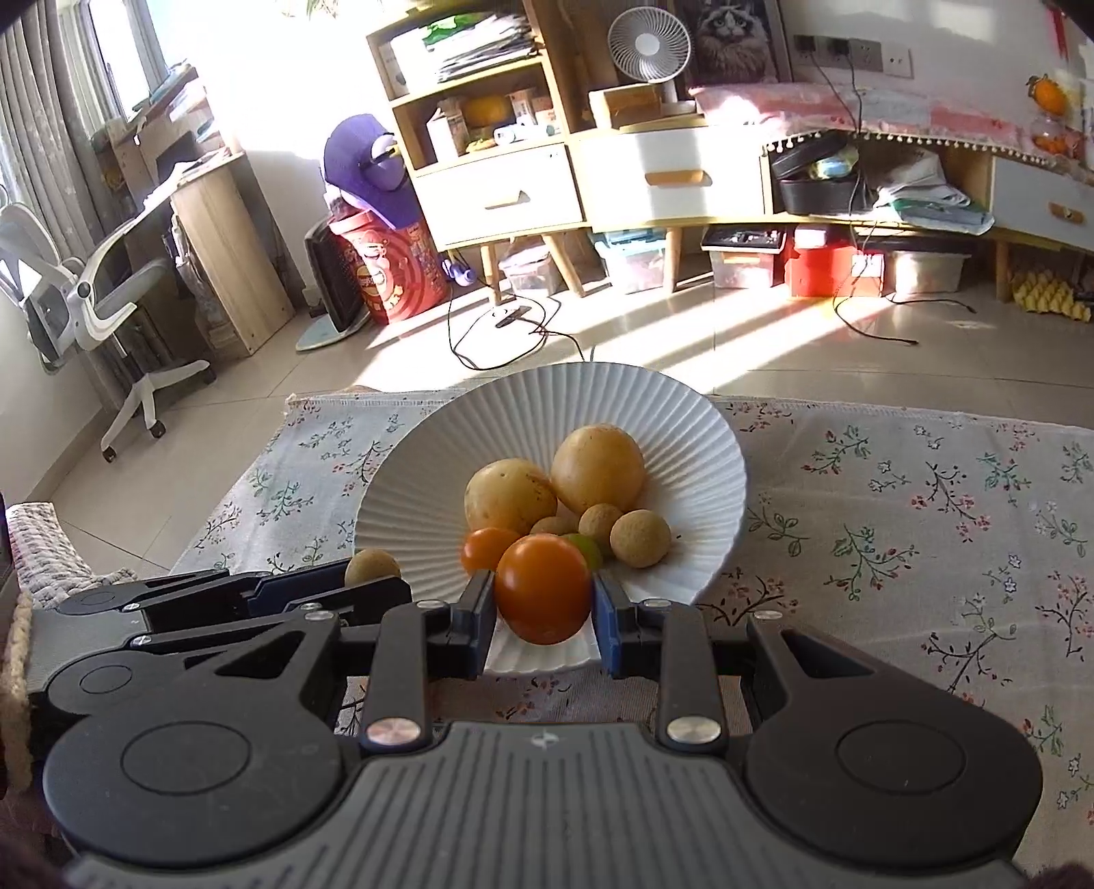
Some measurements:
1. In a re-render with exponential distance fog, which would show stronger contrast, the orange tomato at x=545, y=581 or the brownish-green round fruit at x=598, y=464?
the orange tomato
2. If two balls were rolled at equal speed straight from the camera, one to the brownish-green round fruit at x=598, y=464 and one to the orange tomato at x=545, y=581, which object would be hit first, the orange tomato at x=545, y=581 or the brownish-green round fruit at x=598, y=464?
the orange tomato
